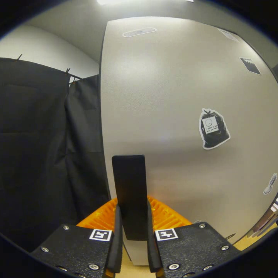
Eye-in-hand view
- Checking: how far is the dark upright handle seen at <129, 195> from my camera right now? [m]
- Looking through the camera, the dark upright handle seen at <129, 195> is about 0.111 m away.
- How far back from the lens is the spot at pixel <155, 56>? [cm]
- The depth of the spot at pixel <155, 56> is 13.3 cm.
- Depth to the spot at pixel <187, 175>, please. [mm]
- The range from the camera to the spot at pixel <187, 175> is 131 mm.
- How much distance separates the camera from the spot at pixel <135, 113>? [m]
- The camera is separated from the spot at pixel <135, 113> by 0.138 m.
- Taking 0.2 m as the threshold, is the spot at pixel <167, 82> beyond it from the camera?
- Nope.
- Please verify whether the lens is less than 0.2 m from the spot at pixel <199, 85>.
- Yep.
